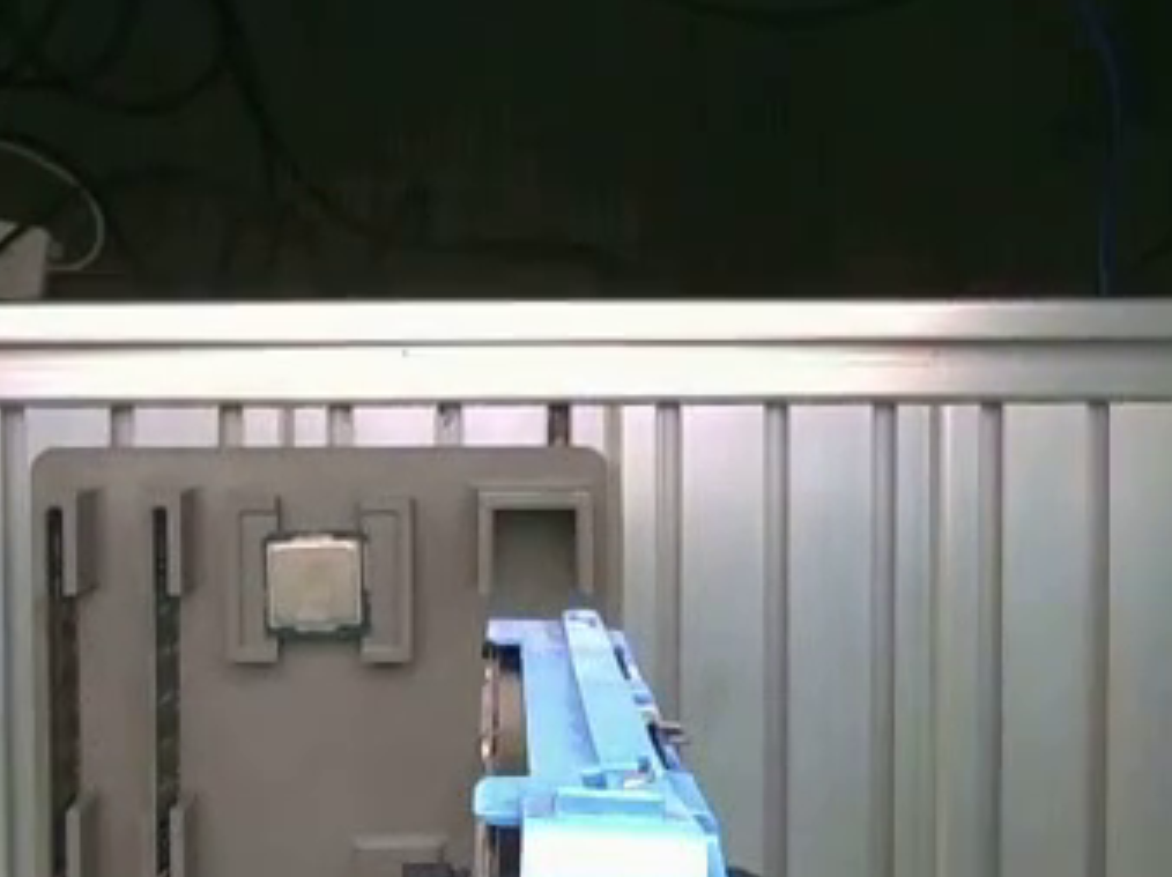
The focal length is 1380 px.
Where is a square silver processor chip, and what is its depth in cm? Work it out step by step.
Position in the image: (317, 573)
Edge pixels: (315, 535), (315, 636)
Apparent size = 636 - 535 = 101 px
True size ≈ 3.6 cm
Depth = focal length × true size / apparent size = 1380 × 3.6 / 101 = 49.2 cm
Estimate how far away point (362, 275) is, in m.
1.336
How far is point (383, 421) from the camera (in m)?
0.502
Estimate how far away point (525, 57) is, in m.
1.335
